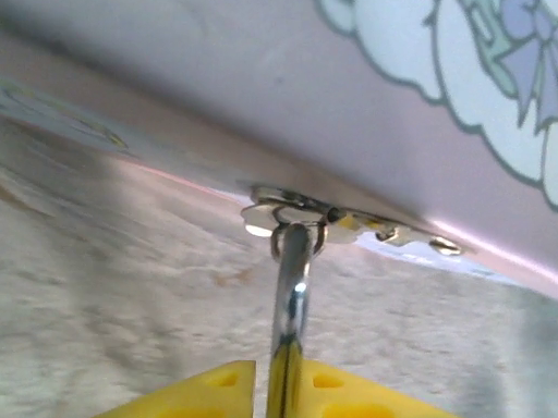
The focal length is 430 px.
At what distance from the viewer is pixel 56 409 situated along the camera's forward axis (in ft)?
0.302

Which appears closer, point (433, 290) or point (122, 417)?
point (122, 417)

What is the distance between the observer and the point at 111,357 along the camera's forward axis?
9.8 cm

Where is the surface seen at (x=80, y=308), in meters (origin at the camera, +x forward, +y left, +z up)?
(0.093, 0.045, -0.022)

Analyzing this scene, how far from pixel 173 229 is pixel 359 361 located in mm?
83

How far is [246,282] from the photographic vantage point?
0.118 m

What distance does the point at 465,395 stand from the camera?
18.6cm

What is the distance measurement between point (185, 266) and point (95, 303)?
2.3 cm

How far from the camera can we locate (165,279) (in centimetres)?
10.4

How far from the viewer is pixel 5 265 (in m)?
0.084

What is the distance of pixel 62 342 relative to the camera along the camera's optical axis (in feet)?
0.301

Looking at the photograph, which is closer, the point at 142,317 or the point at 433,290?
the point at 142,317

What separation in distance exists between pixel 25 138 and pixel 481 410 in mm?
210

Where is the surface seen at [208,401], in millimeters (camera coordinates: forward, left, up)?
(70, 12, -32)

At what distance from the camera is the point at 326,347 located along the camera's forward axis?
0.137 meters

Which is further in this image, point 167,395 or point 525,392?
point 525,392

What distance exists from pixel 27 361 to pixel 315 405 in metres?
0.063
